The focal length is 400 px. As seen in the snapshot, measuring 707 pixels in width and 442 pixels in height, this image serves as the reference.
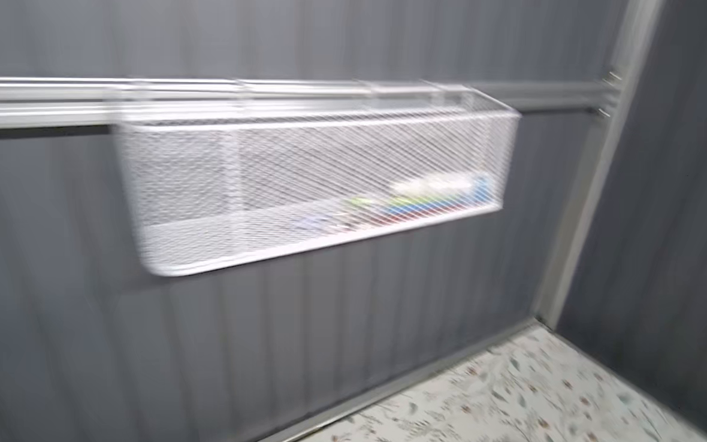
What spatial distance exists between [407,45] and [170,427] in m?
0.542

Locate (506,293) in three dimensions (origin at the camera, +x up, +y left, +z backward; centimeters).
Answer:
(-14.6, -32.3, -82.2)

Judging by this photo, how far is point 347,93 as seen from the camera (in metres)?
0.454

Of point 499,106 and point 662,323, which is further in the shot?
point 662,323

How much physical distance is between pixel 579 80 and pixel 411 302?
0.445 metres

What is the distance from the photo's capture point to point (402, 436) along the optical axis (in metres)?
0.593

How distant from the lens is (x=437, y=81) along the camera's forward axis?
0.540 meters

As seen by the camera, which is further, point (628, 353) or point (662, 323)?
point (628, 353)

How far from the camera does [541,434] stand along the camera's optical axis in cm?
60.2

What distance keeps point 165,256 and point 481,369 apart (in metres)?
0.615

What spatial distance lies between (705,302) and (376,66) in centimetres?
65.7

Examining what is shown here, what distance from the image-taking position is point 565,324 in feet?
2.898

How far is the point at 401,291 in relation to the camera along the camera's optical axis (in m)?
0.656

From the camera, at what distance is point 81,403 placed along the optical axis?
0.449 meters

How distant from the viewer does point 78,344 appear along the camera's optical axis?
1.404ft

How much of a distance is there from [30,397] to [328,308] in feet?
1.147

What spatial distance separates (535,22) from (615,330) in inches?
22.68

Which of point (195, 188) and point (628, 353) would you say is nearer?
point (195, 188)

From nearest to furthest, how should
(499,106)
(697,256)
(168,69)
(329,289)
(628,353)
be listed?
(168,69), (499,106), (329,289), (697,256), (628,353)

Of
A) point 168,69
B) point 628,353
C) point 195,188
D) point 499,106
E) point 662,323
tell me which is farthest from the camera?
point 628,353

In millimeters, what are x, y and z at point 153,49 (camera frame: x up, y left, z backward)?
(136, 172, -378)

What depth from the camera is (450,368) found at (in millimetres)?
731

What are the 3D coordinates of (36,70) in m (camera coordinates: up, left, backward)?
(0.107, 0.247, -0.344)
